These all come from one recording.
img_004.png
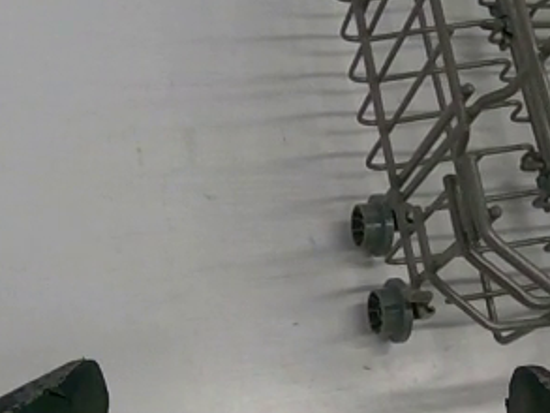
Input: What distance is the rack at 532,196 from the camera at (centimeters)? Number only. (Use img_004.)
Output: 45.9
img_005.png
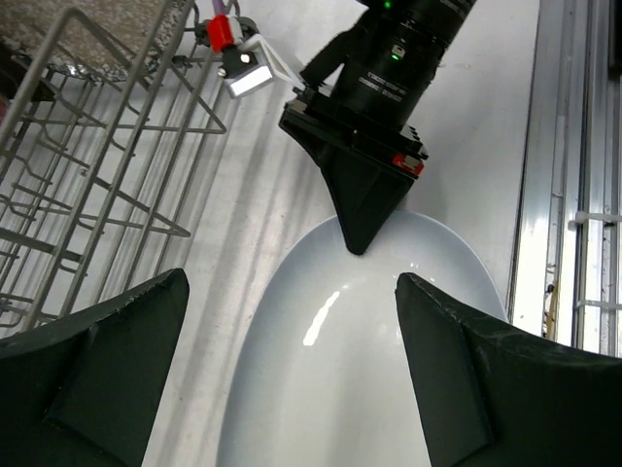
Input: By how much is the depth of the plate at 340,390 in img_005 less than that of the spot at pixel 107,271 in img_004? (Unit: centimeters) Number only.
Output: 11.4
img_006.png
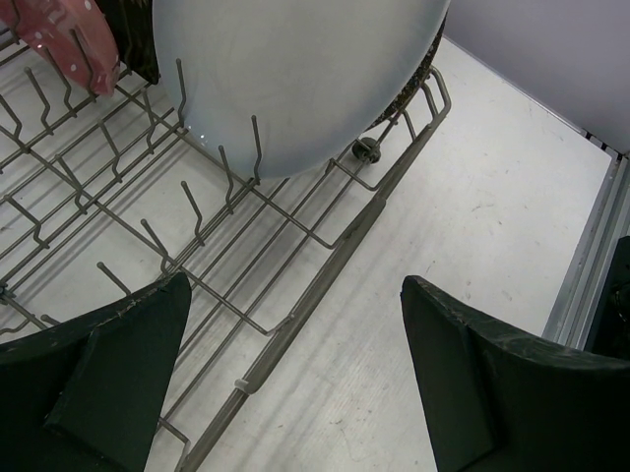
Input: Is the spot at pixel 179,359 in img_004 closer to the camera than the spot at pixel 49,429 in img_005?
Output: No.
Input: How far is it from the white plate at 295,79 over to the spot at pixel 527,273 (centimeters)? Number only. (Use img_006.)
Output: 37.6
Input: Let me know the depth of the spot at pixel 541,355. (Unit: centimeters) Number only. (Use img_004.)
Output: 43.0
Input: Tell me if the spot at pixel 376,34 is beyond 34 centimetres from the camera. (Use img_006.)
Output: No.
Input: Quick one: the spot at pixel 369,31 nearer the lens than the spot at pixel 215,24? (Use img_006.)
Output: Yes.
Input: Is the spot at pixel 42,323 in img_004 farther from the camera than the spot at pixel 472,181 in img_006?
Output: No.
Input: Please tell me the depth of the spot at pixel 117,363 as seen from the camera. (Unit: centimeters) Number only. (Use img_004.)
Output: 38.9
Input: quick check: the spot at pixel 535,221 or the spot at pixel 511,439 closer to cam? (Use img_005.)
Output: spot at pixel 511,439
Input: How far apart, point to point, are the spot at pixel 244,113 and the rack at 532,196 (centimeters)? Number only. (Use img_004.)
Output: 18.7
